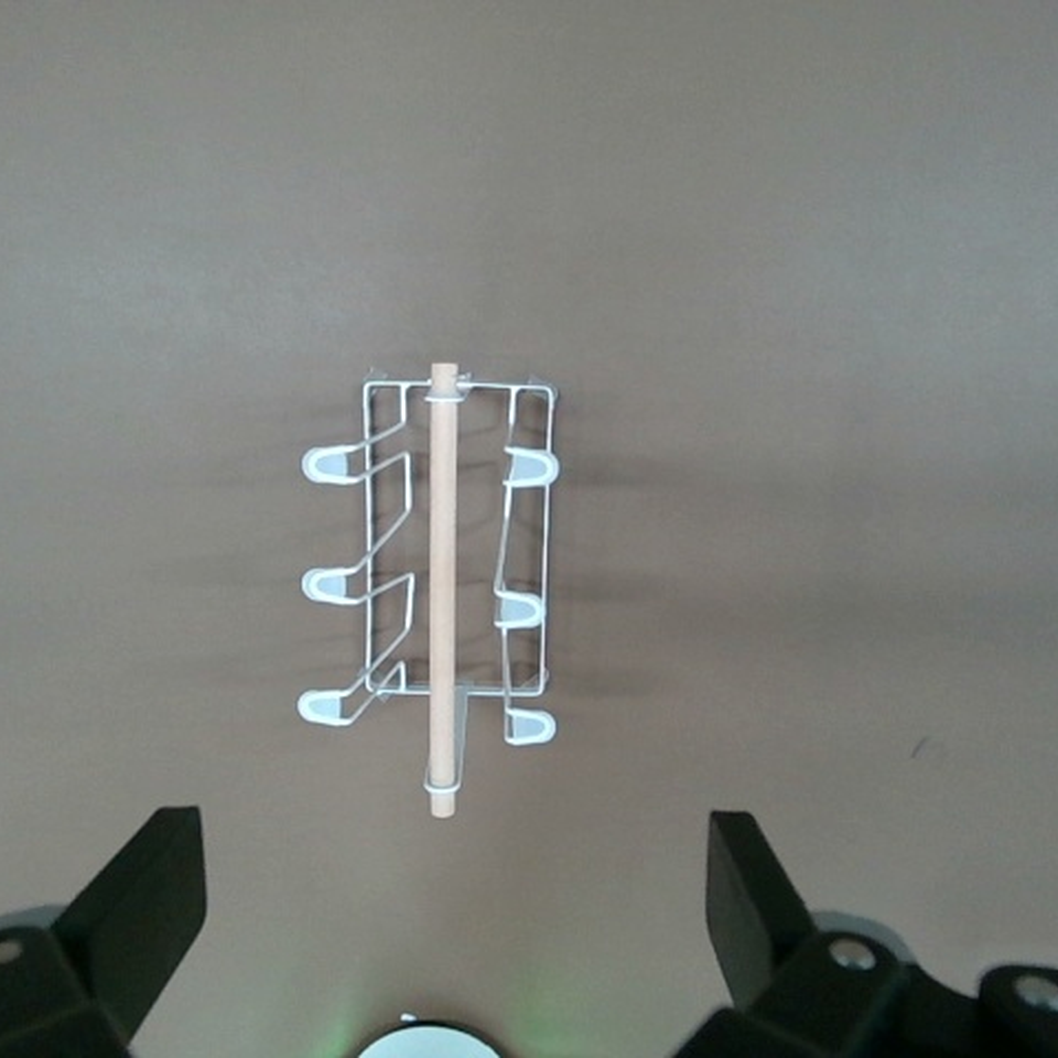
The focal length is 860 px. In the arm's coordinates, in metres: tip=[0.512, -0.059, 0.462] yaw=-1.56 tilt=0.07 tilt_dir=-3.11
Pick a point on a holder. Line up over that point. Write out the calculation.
Holder: at (437, 563)
Going straight down, the gripper lands at: (494, 525)
Offset right in the picture ~ -0.027 m
Offset up in the picture ~ 0.005 m (measured parallel to the ground, though from here the point appears below the landing spot)
Picture right, in the arm's axes = (cos(yaw), sin(yaw)) = (cos(-1.56), sin(-1.56)) = (0.011, -1.000)
Picture up, in the arm's axes = (-sin(yaw), cos(yaw)) = (1.000, 0.011)
Move = offset right * picture right + offset up * picture up = -0.027 * (0.011, -1.000) + 0.005 * (1.000, 0.011) = (0.005, 0.027) m
Goal = tip + move = (0.512, -0.059) + (0.005, 0.027) = (0.517, -0.032) m
Length of the move = sqrt(0.005**2 + 0.027**2) = 0.027 m
Lined up to begin with (within 0.02 m)? 0.027 >= 0.02, so no
